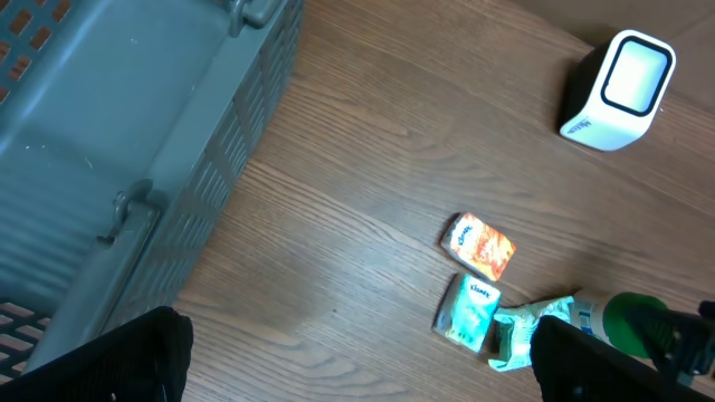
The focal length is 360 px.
Along the gripper's pointing direction, the snack bag seen at [480, 247] lies ahead of the fingertips by 11.2 inches.
Along the gripper's pointing direction, the grey basket seen at [145, 79] lies ahead of the fingertips by 13.5 inches.
The lateral offset of the snack bag seen at [480, 247] from the gripper fingertips is 5.6 inches right.
In the left-right direction, the grey basket seen at [145, 79] is displaced from the claw by 9.2 inches left.
